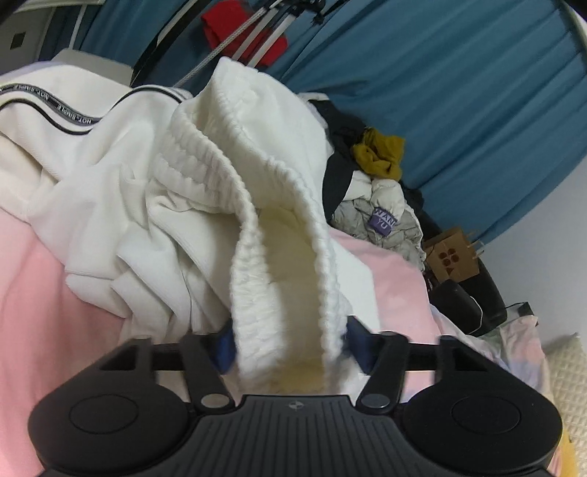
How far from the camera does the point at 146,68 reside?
65.7cm

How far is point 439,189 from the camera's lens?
4.852ft

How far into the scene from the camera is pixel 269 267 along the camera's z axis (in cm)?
12.8

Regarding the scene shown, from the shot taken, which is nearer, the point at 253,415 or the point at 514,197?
the point at 253,415

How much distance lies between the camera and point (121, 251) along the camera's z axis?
0.474 feet

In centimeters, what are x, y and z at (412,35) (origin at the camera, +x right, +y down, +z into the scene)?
(54.5, -105.4, 90.0)

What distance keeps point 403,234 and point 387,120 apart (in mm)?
632

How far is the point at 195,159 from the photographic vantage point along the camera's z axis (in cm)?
14.5

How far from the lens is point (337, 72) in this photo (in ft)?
3.509

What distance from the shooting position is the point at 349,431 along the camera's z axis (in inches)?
2.07

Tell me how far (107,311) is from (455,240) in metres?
1.694

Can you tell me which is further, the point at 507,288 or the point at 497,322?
the point at 507,288

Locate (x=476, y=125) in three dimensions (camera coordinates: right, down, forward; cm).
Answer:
(102.2, -75.2, 118.9)

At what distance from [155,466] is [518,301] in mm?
1971

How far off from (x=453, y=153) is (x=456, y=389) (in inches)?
65.32

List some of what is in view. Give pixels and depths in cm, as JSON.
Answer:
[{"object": "crumpled white garment", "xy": [146, 205], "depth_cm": 16.3}]

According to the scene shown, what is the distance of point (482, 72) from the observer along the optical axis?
959 millimetres

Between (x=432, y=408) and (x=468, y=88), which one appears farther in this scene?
(x=468, y=88)
